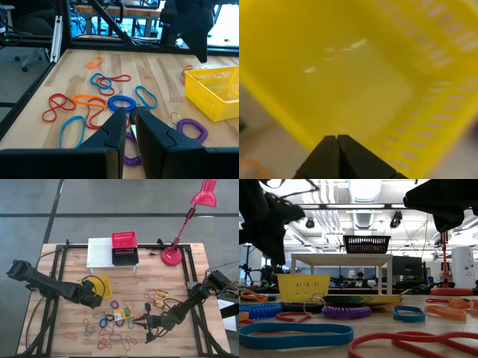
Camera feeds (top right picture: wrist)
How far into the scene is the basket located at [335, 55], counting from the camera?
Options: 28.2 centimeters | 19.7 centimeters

19.7 centimeters

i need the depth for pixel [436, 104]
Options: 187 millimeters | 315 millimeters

187 millimeters

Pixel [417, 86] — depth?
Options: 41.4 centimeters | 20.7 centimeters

20.7 centimeters

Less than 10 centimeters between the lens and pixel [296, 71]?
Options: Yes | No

No

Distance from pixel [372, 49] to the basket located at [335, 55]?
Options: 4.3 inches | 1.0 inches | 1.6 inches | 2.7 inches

1.0 inches

